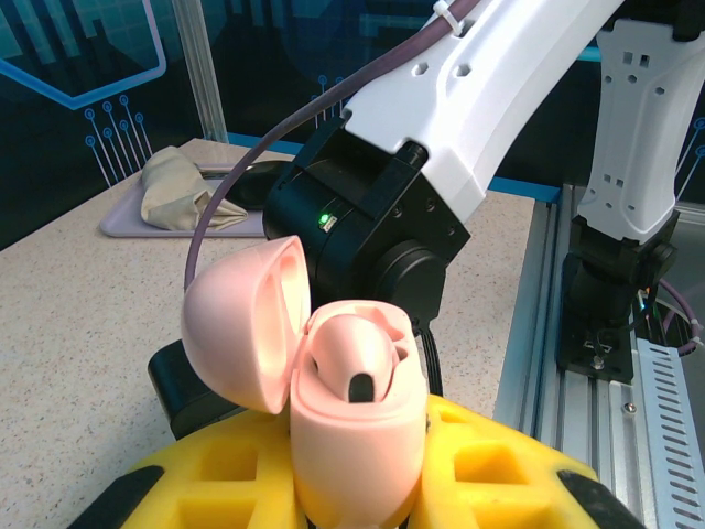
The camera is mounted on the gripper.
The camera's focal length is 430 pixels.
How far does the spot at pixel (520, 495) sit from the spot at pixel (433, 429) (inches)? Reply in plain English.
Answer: The direct distance between the spot at pixel (433, 429) and the spot at pixel (520, 495) works out to 0.7in.
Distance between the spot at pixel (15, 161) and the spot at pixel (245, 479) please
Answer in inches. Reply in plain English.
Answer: Measured point to point, the spot at pixel (15, 161) and the spot at pixel (245, 479) are 29.2in apart.
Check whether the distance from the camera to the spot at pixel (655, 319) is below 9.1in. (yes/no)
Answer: No.
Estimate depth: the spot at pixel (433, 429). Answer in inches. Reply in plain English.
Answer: From the look of it, the spot at pixel (433, 429) is 3.0in from the camera.
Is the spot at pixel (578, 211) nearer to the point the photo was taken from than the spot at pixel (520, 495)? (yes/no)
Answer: No.
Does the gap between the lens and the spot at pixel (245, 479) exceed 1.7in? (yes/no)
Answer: Yes.
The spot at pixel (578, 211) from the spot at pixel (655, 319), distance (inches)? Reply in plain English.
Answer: The distance separating the spot at pixel (578, 211) and the spot at pixel (655, 319) is roughly 7.3in.
